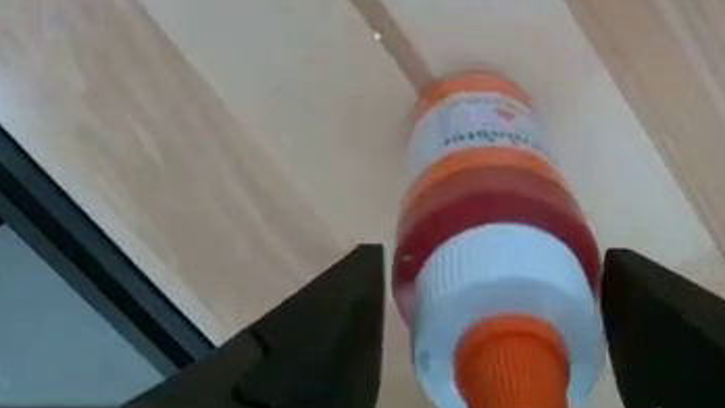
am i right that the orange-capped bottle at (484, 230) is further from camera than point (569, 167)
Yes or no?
No
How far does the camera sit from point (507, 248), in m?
0.095 metres
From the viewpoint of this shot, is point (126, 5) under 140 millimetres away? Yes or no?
No
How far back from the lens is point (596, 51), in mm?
167 millimetres
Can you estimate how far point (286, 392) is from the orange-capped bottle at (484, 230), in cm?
4.5 centimetres
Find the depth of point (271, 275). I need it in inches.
8.1 inches
